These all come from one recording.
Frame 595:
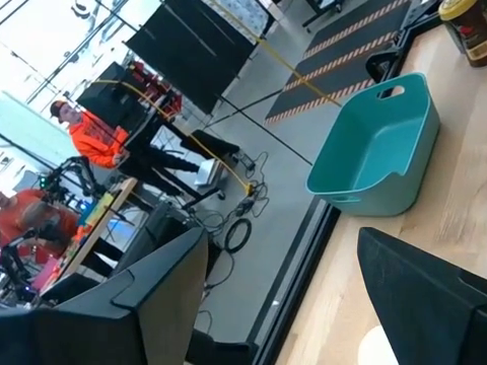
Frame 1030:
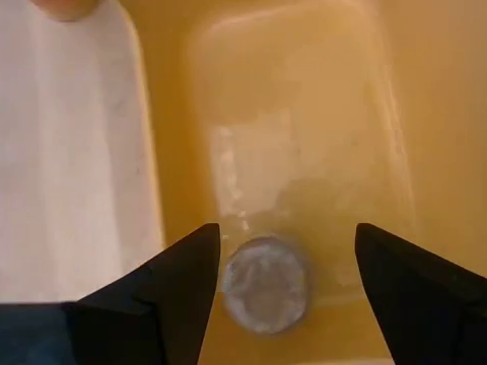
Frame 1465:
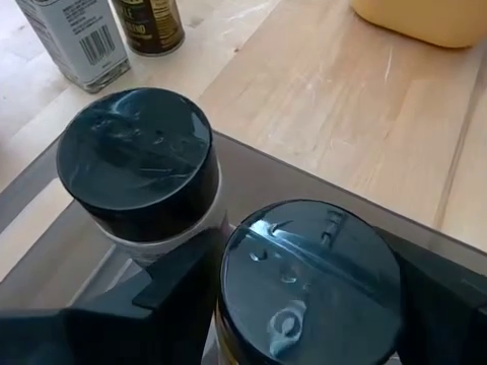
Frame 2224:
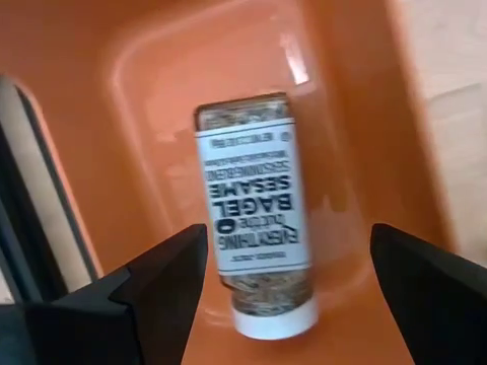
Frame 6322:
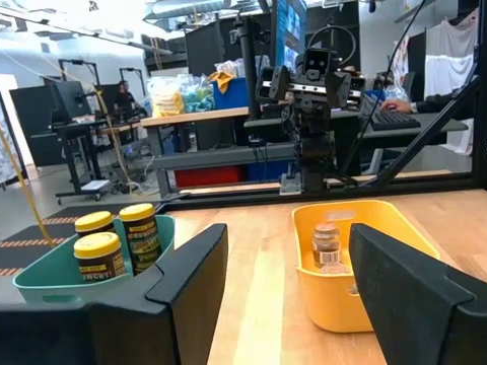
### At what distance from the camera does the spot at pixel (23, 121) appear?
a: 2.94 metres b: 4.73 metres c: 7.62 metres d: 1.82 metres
b

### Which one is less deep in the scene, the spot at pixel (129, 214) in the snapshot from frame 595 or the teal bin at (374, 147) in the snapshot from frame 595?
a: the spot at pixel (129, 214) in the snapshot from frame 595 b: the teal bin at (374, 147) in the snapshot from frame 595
b

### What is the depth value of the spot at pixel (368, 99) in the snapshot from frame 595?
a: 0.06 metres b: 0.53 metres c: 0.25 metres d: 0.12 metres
b

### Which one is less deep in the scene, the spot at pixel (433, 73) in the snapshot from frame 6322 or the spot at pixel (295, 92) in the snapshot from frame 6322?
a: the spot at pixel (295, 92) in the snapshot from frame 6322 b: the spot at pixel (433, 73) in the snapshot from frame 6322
a

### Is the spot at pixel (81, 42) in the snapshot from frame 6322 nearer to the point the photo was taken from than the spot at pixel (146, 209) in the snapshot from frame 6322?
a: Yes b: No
b

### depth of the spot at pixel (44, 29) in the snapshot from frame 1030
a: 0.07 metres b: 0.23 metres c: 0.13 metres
b

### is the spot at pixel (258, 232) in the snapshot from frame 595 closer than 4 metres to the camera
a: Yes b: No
a

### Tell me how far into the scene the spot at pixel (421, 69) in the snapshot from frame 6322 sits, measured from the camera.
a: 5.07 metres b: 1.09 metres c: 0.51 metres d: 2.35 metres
a

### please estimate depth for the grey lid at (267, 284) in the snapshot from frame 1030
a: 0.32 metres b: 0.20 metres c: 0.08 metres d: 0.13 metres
d

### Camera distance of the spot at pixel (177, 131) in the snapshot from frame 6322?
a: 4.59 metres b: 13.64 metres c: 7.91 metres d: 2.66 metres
d

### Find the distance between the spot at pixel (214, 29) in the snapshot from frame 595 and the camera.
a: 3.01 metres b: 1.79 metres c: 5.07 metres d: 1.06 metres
c

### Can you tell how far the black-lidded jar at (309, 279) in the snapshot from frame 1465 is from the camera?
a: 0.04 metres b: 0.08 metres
b

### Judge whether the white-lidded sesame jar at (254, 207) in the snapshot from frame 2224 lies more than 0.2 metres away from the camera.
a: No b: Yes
a

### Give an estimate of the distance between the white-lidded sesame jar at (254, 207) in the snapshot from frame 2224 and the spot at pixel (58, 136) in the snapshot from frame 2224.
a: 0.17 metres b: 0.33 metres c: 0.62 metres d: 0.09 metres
d

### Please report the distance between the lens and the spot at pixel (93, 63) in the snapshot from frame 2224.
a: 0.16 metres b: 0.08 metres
a

